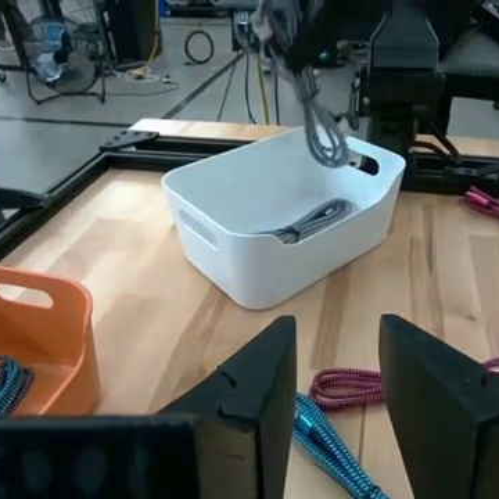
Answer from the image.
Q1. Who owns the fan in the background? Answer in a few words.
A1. Can't tell from the photo.

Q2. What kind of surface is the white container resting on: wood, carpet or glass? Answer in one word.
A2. Wood

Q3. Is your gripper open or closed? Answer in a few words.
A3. It is open.

Q4. Before the grasp: does the bin located at (251, 262) fit within a 6 inches grip aperture?
A4. No

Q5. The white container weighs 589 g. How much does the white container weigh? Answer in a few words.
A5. 589 g

Q6. I'd like the distance from the camera to the bin located at (251, 262). Report lengths in inches. Just the number.
A6. 13.4

